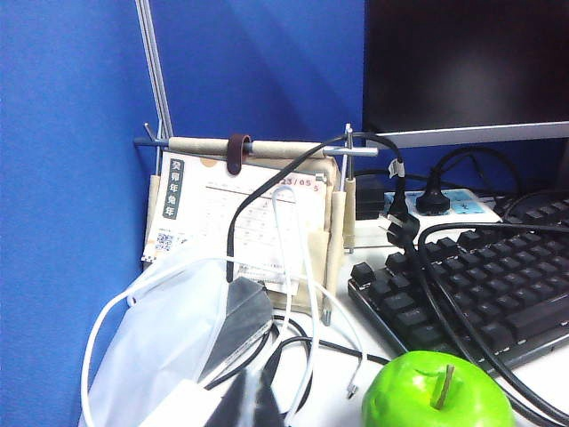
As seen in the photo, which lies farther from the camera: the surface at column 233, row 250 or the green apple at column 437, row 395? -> surface at column 233, row 250
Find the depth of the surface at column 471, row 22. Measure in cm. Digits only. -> 35.9
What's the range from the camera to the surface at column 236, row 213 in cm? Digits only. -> 34.5
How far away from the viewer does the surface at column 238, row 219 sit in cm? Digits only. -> 37.5
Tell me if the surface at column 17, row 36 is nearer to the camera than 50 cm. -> Yes
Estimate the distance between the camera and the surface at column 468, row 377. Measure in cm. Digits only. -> 21.5
